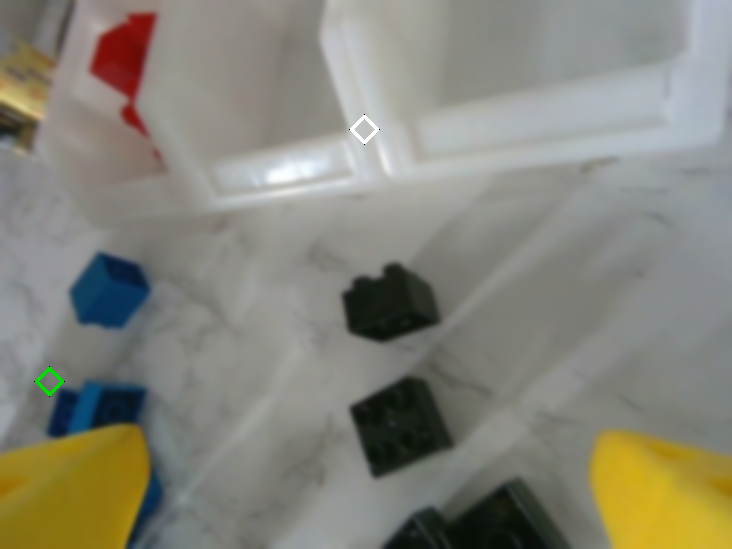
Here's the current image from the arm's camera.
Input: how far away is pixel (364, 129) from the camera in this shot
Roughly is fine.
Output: approx. 19cm
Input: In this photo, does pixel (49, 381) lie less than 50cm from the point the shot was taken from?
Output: yes
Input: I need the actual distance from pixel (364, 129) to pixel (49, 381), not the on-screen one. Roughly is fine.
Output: approx. 33cm
